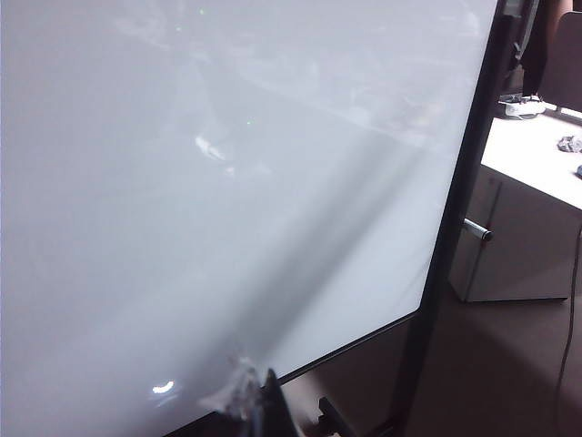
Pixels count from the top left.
sideways offset the whiteboard at (210, 182) vs gripper
left 7.9 cm
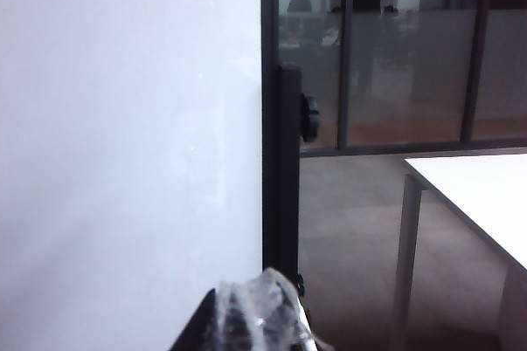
sideways offset the black knob at (308, 117) vs gripper
right 5.1 cm
